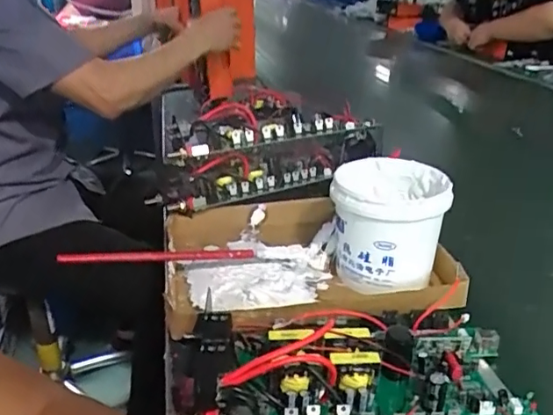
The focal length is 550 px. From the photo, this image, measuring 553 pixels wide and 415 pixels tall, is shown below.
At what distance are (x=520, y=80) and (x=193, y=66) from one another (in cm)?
99.3

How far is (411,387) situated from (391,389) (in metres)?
0.02

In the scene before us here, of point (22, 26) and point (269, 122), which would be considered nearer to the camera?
point (269, 122)

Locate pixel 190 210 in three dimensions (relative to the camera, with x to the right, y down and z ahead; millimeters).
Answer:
(-109, 4, 700)

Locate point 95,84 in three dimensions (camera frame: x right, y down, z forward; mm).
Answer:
(-288, -195, 871)

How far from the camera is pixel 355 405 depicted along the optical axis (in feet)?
1.45

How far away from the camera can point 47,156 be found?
1075 millimetres

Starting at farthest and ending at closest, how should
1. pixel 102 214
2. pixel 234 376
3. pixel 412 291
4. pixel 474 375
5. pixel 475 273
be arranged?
pixel 475 273
pixel 102 214
pixel 412 291
pixel 474 375
pixel 234 376

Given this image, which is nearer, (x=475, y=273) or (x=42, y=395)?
(x=42, y=395)

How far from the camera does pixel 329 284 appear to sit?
620 millimetres

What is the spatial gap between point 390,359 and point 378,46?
6.371 feet

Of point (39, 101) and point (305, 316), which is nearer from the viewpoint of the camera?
point (305, 316)

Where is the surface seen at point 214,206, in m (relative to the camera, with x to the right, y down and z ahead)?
(-0.082, -0.002, 0.729)

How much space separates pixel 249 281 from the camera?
0.62 m

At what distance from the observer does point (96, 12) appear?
175.3 centimetres

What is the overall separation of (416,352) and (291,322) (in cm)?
11.3

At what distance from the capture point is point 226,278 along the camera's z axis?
2.065ft

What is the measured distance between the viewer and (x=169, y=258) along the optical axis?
59.9cm

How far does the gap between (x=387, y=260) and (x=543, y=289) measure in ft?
3.47

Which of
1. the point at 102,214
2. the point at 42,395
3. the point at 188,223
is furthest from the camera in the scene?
the point at 102,214

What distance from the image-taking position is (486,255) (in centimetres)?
148.3

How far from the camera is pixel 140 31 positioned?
162.7 centimetres

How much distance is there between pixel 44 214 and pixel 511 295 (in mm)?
1181
